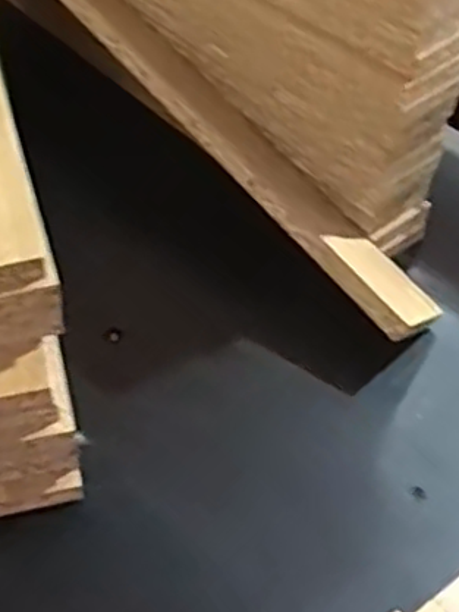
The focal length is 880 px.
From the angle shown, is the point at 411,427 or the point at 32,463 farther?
the point at 411,427

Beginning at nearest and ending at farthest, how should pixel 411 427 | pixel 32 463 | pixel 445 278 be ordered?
1. pixel 32 463
2. pixel 411 427
3. pixel 445 278

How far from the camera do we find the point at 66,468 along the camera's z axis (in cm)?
42.0

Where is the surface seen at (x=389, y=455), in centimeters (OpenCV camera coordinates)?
(7.9, 7.5, 44.7)

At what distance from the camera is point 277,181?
532 millimetres

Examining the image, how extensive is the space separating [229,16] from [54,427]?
292 mm

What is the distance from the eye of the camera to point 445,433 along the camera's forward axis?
459 millimetres

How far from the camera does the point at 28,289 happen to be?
0.367m

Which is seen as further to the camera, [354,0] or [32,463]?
[354,0]

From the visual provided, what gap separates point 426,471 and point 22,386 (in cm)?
20.3

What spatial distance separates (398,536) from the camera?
0.417m

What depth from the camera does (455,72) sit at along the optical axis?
1.551 ft

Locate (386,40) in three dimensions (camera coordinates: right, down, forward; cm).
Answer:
(8.0, -13.7, 46.2)

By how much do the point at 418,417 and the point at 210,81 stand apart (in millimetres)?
262

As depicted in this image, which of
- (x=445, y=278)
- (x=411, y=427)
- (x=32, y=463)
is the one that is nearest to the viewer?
(x=32, y=463)

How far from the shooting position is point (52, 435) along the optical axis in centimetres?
39.5

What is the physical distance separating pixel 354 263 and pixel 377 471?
0.372 ft

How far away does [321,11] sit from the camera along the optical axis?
0.489 metres

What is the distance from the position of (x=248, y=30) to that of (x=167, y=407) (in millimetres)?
241

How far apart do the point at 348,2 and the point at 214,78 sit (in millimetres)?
129

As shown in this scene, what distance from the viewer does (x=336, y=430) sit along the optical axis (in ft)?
1.497

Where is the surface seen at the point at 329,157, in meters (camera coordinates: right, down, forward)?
(0.057, -0.086, 0.519)
